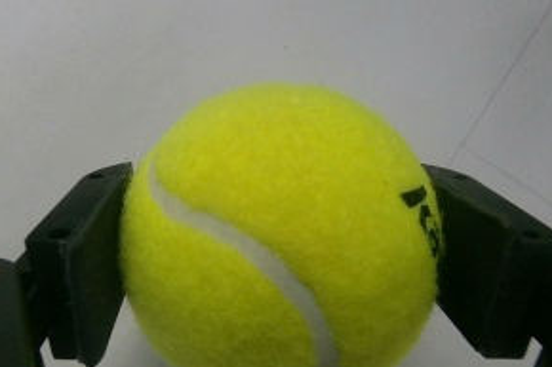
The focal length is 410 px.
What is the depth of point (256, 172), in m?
0.074
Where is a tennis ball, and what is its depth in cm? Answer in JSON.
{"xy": [282, 236], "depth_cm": 7.2}
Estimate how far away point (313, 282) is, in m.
0.073
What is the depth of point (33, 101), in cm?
15.7
